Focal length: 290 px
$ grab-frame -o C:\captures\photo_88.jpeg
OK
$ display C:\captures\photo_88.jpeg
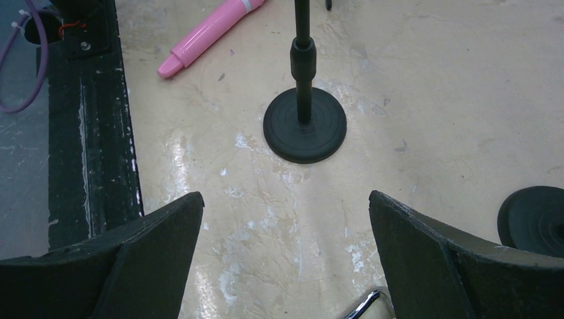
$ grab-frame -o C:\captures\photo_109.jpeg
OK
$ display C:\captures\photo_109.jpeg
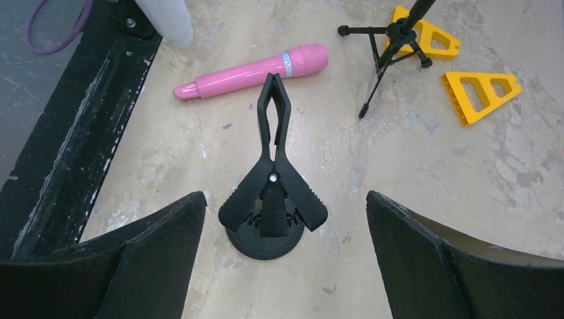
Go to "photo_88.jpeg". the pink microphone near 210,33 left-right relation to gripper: Left.
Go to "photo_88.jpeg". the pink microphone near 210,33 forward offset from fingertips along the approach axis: 0.35 m.
